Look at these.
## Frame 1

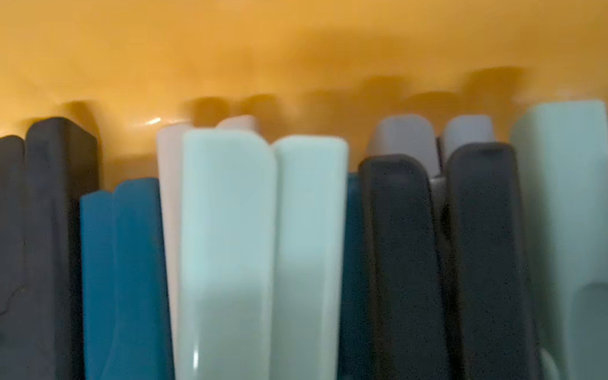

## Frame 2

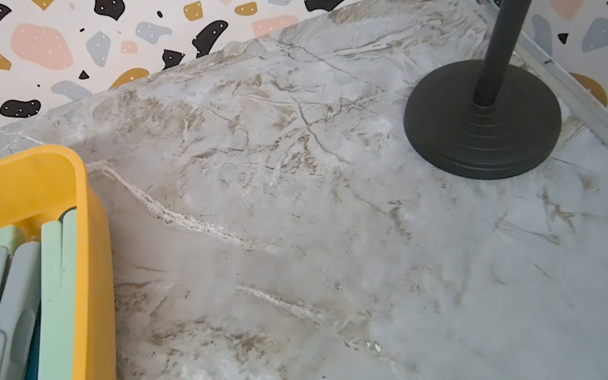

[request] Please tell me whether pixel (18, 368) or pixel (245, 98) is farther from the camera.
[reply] Out of pixel (18, 368) and pixel (245, 98), the one further from the camera is pixel (245, 98).
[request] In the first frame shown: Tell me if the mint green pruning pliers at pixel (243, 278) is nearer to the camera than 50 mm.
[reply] No
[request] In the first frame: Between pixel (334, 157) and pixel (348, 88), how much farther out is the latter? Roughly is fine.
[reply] Seen from the camera, pixel (348, 88) lies further off than pixel (334, 157) by about 79 mm.
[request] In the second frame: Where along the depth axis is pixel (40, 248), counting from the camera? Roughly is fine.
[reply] Measured from the camera, pixel (40, 248) is 264 mm away.
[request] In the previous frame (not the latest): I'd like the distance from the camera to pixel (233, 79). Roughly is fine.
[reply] Seen from the camera, pixel (233, 79) lies at a depth of 145 mm.
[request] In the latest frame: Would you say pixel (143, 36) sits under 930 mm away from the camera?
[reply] Yes
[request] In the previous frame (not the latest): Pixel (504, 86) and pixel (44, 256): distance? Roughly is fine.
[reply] Measured point to point, pixel (504, 86) and pixel (44, 256) are 172 mm apart.
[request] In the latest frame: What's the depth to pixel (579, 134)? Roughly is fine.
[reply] Along the camera's viewing axis, pixel (579, 134) is 339 mm out.
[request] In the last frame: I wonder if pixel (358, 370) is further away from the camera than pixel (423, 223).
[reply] No
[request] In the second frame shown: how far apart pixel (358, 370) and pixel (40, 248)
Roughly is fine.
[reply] The estimated distance from pixel (40, 248) to pixel (358, 370) is 239 mm.
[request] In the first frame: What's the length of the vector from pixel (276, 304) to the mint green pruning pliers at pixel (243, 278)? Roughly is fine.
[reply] From pixel (276, 304) to the mint green pruning pliers at pixel (243, 278) it is 8 mm.
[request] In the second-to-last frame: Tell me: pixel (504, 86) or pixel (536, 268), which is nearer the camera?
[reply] Measured from the camera, the closer of pixel (504, 86) and pixel (536, 268) is pixel (536, 268).
